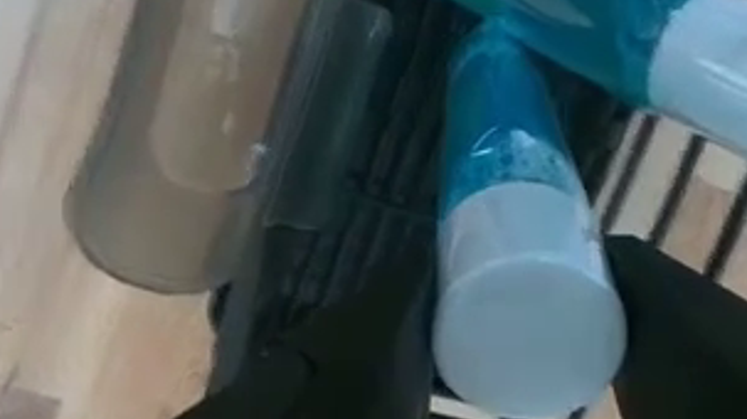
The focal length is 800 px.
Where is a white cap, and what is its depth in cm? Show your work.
Position in the image: (531, 319)
Edges: (530, 183), (530, 417)
Size in the image = 417 − 183 = 234 px
Real size ≈ 2.7 cm
Distance from the camera = focal length × real size / size in the image = 800 × 2.7 / 234 = 9.2 cm
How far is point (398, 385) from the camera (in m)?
0.074
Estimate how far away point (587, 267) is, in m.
0.089
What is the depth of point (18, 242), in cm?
19.4
